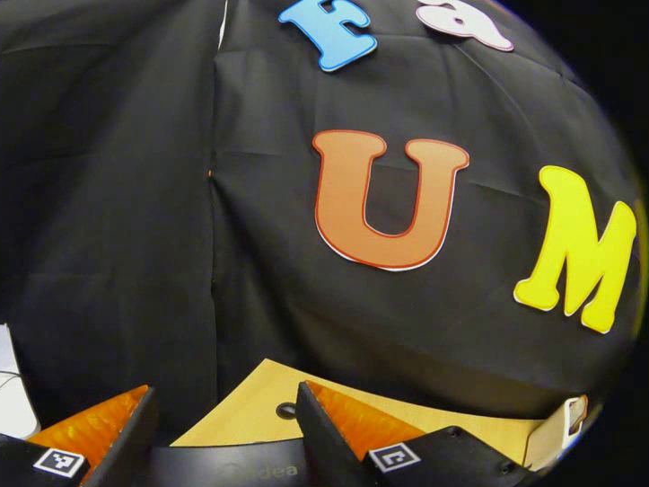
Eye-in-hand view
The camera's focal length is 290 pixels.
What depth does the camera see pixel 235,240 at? 643 mm
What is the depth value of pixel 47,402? 450 mm
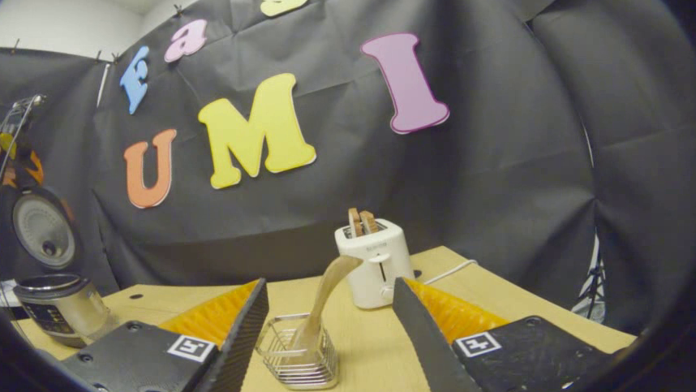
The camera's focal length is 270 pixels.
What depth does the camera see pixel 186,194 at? 770 mm
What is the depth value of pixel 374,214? 692 mm
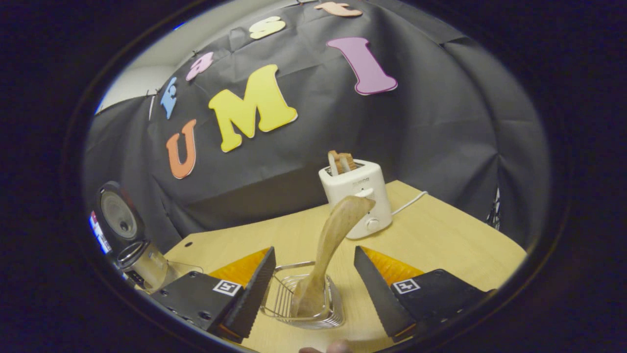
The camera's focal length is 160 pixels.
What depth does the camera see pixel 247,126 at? 535 mm
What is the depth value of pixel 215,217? 735 mm
